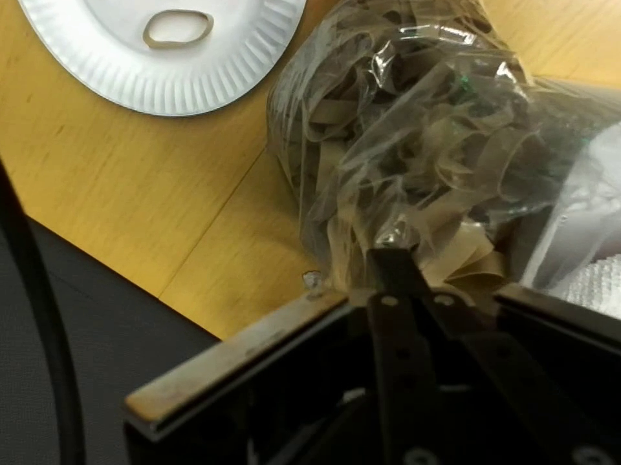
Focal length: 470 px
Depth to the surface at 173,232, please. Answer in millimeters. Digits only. 455
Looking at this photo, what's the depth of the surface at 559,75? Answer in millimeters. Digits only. 333
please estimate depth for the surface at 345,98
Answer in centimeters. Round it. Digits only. 25
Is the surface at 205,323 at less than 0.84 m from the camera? yes
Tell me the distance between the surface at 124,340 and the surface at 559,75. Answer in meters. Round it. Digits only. 0.47
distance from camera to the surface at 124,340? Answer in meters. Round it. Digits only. 0.51
